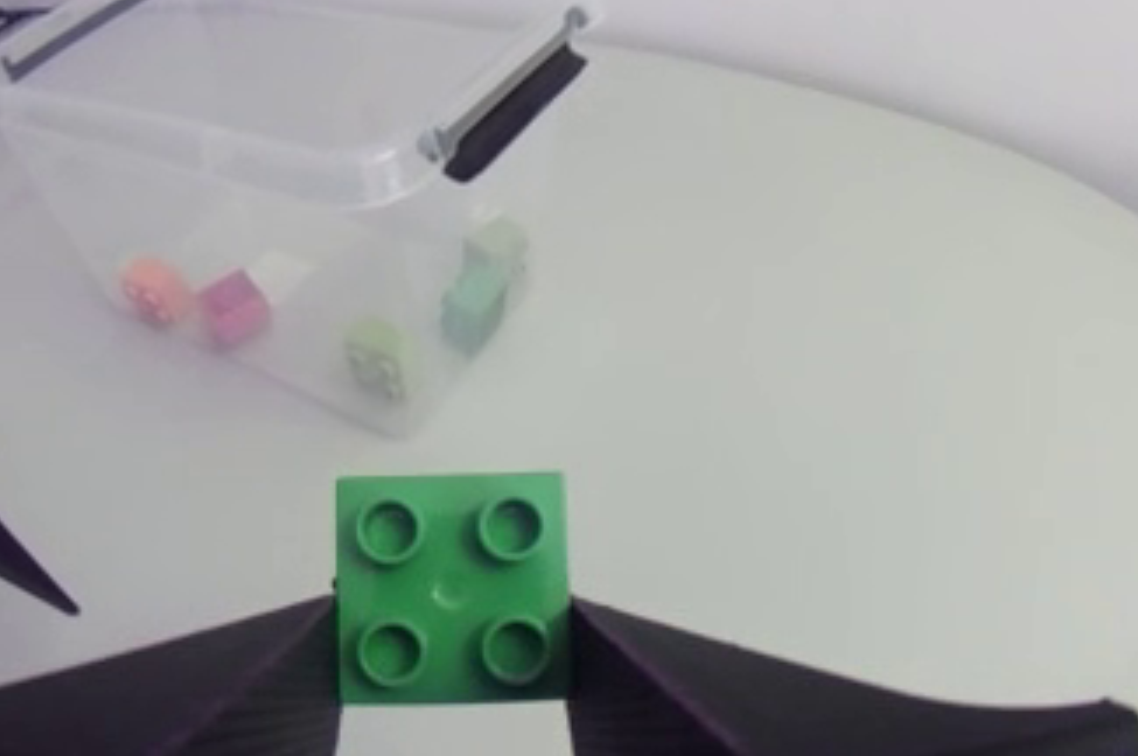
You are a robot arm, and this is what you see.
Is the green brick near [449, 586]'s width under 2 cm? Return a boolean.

false

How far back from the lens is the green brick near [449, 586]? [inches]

4.3 in

